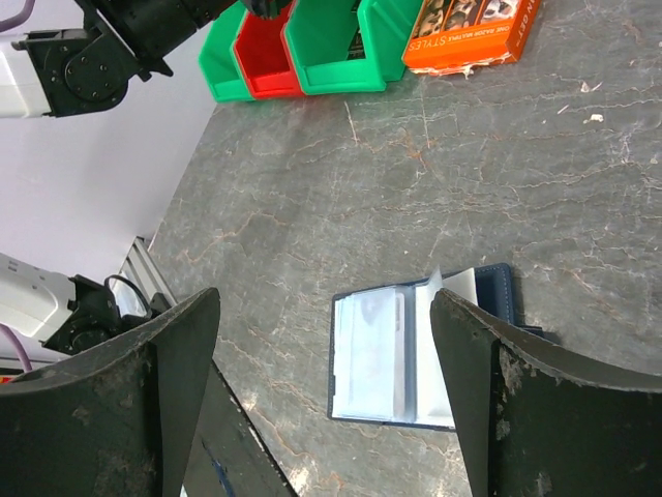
Estimate depth: pixel [480, 371].
a. 103 millimeters
b. 220 millimeters
Answer: a.
Of pixel [562, 69] and pixel [55, 475], which has the smaller depth?
a. pixel [562, 69]
b. pixel [55, 475]
Answer: b.
What depth does the camera see pixel [39, 238] at?
a. 1508 millimeters
b. 694 millimeters
c. 319 millimeters
d. 147 millimeters
Answer: b.
How far into the scene is pixel [155, 360], counting from the camera?
a. 198 millimeters
b. 286 millimeters
c. 137 millimeters
d. 95 millimeters
Answer: d.
Is the separation between pixel [163, 342] and the camera under 50 millimeters?
a. Yes
b. No
Answer: b.
What is the Euclidean distance between pixel [163, 342] and pixel [39, 238]?
a. 753 millimeters
b. 356 millimeters
Answer: a.
What's the camera's distance to pixel [585, 289]?
a. 146 millimeters
b. 231 millimeters
Answer: b.
